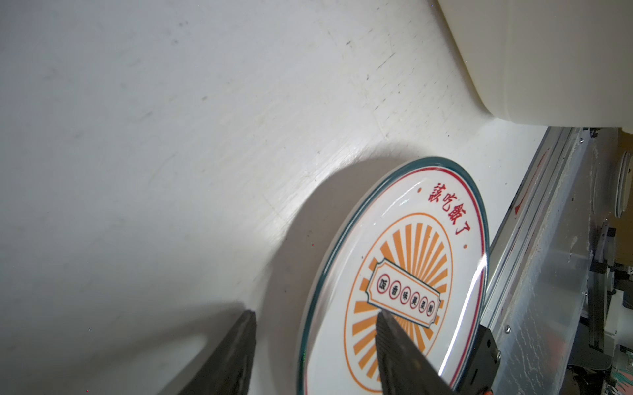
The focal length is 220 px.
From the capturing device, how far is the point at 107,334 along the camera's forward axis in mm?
71

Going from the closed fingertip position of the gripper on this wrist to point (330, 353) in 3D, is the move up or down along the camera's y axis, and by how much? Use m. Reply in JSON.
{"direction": "down", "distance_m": 0.029}

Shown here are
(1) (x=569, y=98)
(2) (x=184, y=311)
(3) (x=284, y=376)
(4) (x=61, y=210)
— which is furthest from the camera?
(1) (x=569, y=98)

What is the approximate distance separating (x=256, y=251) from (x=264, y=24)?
0.084 m

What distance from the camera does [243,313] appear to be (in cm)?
9.0

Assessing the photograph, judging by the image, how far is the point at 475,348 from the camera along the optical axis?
0.725 ft

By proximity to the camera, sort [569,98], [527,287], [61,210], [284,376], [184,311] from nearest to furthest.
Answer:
1. [61,210]
2. [184,311]
3. [284,376]
4. [569,98]
5. [527,287]

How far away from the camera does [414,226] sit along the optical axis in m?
0.147

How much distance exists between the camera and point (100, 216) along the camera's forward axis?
2.61 inches

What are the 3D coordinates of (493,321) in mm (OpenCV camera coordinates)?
(206, 139, 256)

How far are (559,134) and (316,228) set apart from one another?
45.0 cm

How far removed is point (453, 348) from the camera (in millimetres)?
191

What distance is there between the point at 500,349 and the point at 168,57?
39.7cm

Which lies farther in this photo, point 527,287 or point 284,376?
point 527,287

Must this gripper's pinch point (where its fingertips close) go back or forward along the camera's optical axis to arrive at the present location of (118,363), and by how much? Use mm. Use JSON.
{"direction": "back", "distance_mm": 21}

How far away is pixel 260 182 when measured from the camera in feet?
0.298

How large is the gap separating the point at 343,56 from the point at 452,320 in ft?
0.686

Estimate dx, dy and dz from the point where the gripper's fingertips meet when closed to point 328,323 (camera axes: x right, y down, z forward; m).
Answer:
(0.008, 0.013, 0.022)

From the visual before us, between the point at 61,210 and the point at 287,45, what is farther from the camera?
the point at 287,45

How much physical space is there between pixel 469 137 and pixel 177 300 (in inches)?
8.69

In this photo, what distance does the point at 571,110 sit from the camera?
13.7cm

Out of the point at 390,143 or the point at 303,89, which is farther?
the point at 390,143

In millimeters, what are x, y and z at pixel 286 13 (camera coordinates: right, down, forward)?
(-11, -67, 89)

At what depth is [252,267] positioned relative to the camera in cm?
9.4

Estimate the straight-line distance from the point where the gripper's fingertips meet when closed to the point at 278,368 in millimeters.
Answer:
35

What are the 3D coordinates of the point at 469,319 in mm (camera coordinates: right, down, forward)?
(136, 104, 195)
